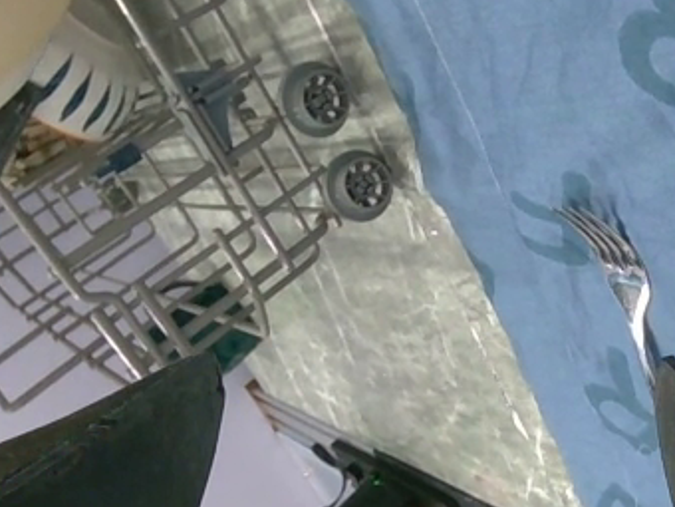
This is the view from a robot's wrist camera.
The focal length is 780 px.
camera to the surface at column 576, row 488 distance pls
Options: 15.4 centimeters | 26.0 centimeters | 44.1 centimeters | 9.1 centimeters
44.1 centimeters
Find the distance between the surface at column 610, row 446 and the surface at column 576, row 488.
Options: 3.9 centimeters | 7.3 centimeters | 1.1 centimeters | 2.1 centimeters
7.3 centimeters
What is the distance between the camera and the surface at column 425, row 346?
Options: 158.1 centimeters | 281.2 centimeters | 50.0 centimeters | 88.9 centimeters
50.0 centimeters
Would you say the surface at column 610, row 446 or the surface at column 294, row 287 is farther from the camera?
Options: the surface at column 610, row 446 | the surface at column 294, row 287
the surface at column 294, row 287
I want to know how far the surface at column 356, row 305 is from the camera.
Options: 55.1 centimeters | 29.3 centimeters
55.1 centimeters
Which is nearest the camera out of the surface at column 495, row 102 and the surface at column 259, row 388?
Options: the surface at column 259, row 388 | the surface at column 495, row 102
the surface at column 495, row 102
